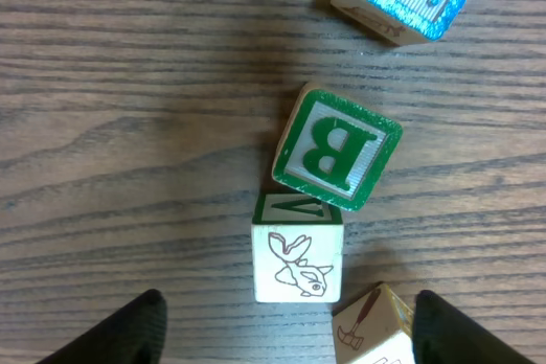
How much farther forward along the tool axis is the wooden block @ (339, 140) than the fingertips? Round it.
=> 2 cm
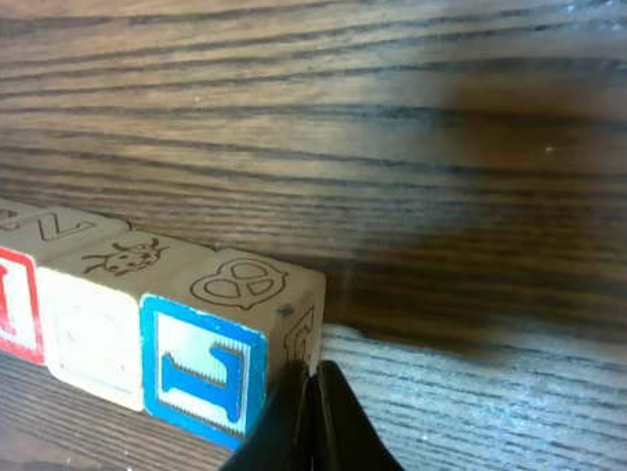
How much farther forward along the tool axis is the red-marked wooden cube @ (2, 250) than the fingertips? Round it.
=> 2 cm
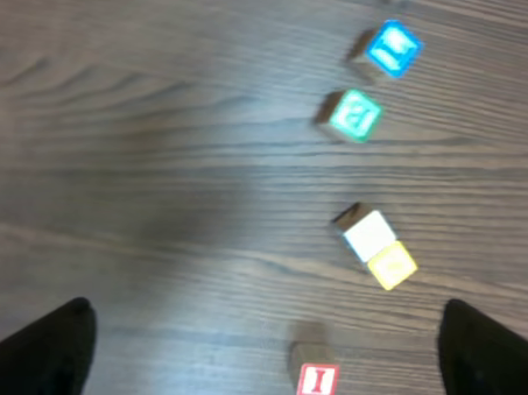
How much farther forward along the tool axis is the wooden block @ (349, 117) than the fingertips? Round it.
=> 19 cm
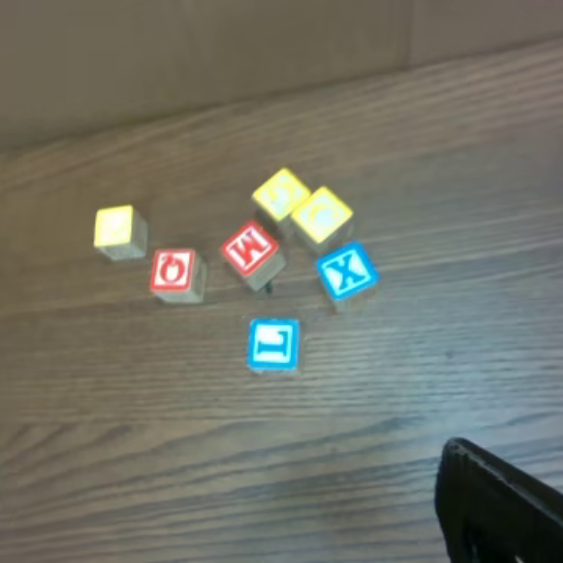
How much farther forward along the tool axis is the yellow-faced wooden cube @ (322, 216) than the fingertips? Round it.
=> 24 cm
